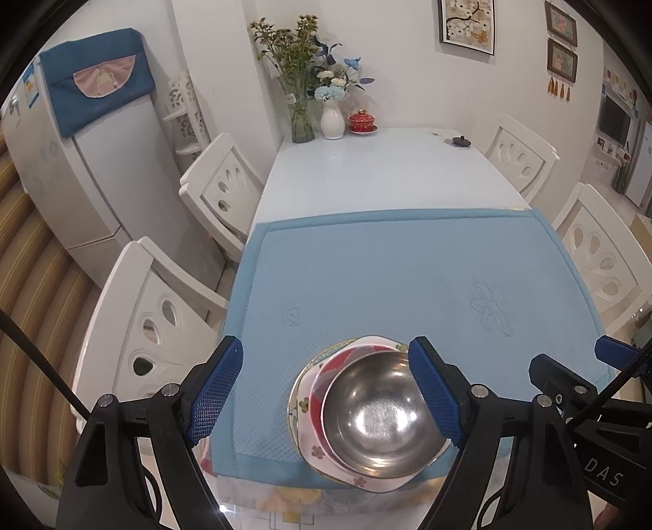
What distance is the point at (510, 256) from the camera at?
about 403 millimetres
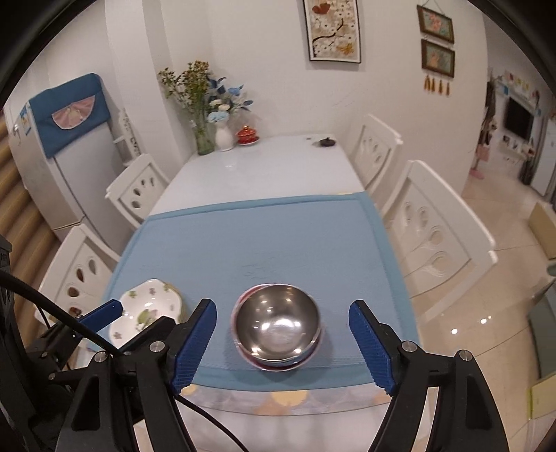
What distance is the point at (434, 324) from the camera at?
about 505 millimetres
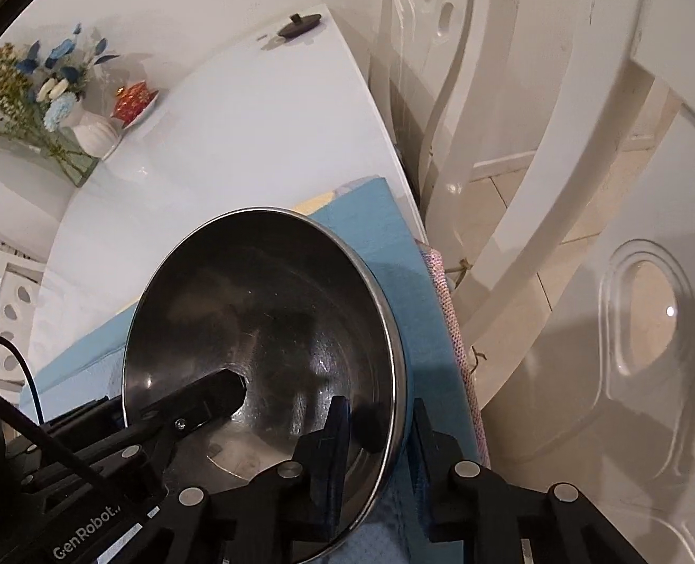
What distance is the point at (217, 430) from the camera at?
about 132 millimetres
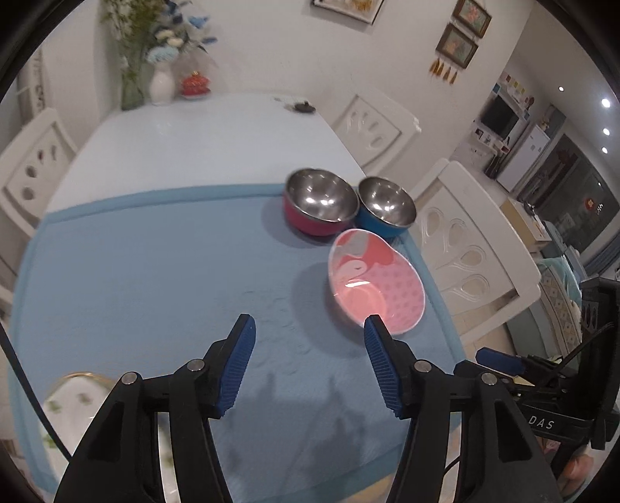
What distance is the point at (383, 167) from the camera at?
about 609 millimetres
